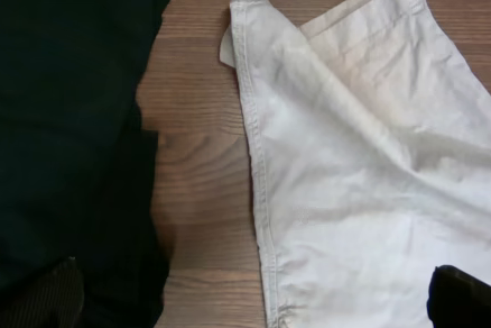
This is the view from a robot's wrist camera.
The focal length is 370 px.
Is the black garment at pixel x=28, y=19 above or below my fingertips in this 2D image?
above
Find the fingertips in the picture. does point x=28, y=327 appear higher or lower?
lower
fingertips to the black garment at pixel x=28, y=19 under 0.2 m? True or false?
false
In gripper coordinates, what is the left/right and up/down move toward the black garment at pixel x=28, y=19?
left: 0.191 m, up: 0.037 m
